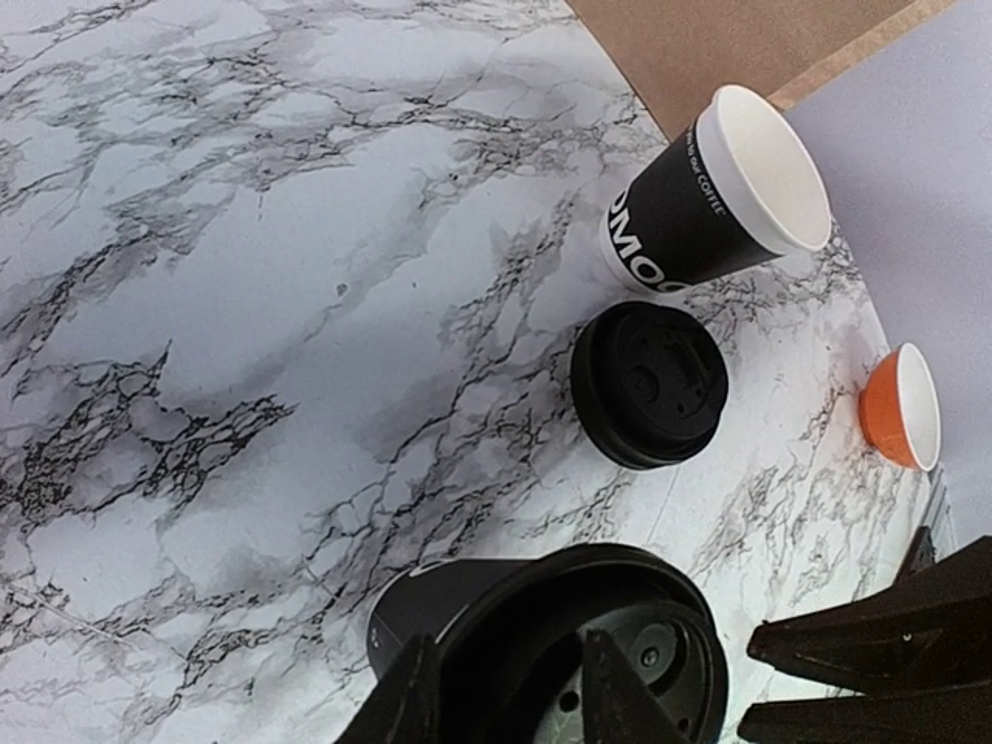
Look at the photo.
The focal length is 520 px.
Based on this photo, does the end effector appear left of the cup?
Yes

With respect to the cup seen at <732, 200>, what is the relative position of the black lid seen at <648, 371> along the camera's left/right, up/down and forward/back axes? [inches] Use signs: + is right and down and forward.
-1.1, 2.9, 1.9

